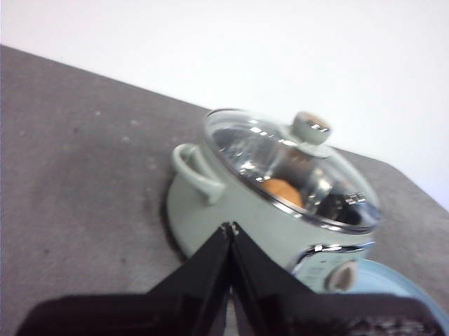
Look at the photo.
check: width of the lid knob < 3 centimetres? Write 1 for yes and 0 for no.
0
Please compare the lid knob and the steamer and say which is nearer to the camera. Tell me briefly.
The steamer, I think.
